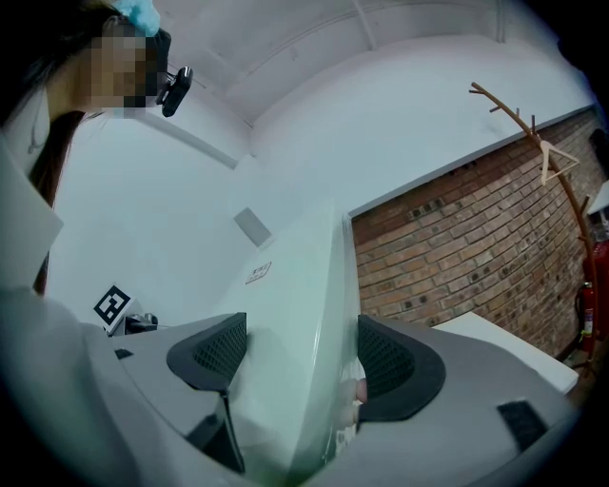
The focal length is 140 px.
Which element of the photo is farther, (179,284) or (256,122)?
(256,122)

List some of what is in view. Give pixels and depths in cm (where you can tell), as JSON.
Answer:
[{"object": "wooden coat stand", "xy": [563, 181]}, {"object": "board", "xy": [294, 284], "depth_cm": 10.4}]

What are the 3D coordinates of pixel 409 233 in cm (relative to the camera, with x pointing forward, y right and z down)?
(62.2, 53.2, -4.5)

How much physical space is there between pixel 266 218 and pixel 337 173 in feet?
1.581

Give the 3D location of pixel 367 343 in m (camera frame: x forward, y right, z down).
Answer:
(0.067, 0.036, 0.057)

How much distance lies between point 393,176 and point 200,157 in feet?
3.765

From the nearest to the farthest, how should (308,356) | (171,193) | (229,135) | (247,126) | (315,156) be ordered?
(308,356) < (171,193) < (315,156) < (229,135) < (247,126)

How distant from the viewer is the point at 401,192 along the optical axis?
23.82 inches

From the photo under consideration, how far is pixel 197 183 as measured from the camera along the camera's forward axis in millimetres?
689

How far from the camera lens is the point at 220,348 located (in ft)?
0.184

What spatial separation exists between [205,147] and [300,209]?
0.803 meters

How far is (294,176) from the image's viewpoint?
89.6cm

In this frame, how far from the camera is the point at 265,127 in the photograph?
126.5 cm

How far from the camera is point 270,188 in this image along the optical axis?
39.15 inches

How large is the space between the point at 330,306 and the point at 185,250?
0.691m

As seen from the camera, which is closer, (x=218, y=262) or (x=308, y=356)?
(x=308, y=356)

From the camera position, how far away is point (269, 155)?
1094 millimetres

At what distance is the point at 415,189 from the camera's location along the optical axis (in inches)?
24.76
